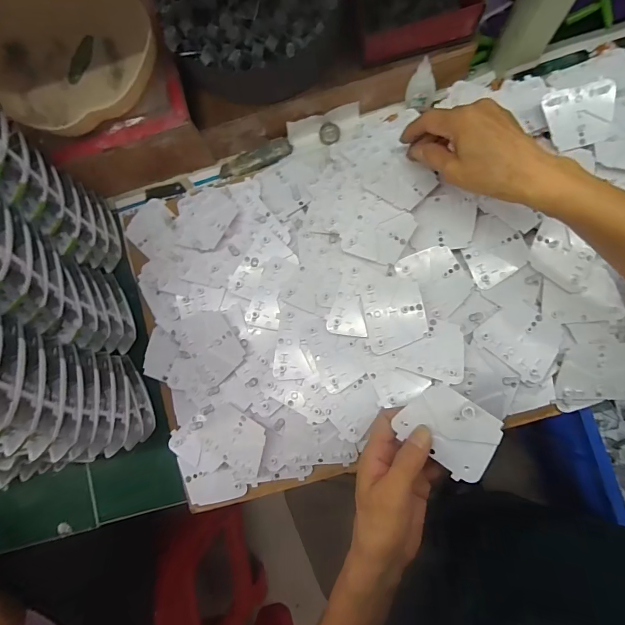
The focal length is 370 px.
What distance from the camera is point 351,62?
0.43 meters

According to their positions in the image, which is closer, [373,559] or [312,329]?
[373,559]

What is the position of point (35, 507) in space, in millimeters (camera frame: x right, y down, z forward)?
(-355, 251, 474)

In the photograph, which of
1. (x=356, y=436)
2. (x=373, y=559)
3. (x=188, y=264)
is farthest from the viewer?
(x=188, y=264)

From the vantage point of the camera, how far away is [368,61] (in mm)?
428

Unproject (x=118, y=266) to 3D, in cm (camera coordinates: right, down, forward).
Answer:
(-25.8, -6.1, 49.1)

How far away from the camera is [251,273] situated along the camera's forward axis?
16.78 inches

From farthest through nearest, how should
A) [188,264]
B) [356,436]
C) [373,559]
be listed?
[188,264]
[356,436]
[373,559]

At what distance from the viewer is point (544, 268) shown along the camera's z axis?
409mm

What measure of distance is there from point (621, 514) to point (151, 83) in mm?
764

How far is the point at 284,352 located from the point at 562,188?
0.30 metres

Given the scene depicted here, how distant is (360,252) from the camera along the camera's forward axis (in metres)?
0.41

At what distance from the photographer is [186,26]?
40.5cm

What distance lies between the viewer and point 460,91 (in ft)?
1.53

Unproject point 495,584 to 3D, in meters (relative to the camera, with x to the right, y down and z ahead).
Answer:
(0.242, 0.359, 0.487)

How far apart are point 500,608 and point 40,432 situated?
57.4 centimetres

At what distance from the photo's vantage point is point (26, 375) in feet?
1.01

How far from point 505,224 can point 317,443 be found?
0.32 meters

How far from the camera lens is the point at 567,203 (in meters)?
0.31

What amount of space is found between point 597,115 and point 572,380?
0.30m

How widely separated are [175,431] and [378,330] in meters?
0.27

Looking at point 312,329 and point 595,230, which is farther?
point 312,329
